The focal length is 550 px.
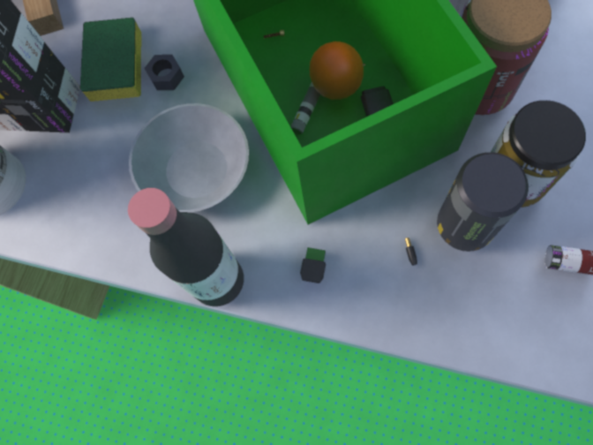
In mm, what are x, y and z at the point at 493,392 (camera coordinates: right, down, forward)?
(455, 392, 1254)

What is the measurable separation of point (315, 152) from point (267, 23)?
1.056ft

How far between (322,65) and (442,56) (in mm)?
134

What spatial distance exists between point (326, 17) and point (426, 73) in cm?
18.2

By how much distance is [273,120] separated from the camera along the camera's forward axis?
485 mm

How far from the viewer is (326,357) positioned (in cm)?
131.0

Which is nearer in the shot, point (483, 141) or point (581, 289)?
point (581, 289)

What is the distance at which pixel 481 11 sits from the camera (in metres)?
0.545

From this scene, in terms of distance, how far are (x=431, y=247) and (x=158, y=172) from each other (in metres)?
0.326

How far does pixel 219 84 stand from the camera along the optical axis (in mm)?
699

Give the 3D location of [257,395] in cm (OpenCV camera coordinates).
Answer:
(-9.1, 40.1, 129.5)

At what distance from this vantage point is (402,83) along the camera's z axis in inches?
26.67

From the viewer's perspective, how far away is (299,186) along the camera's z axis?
0.534 m

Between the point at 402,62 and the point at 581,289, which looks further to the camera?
the point at 402,62

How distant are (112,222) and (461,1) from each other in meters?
0.491

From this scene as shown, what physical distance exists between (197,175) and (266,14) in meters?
0.239

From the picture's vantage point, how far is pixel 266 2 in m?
0.716

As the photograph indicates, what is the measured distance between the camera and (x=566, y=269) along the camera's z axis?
1.890 feet

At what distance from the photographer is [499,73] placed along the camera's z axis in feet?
1.875

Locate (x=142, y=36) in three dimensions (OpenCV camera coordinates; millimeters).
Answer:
(-199, -241, 730)
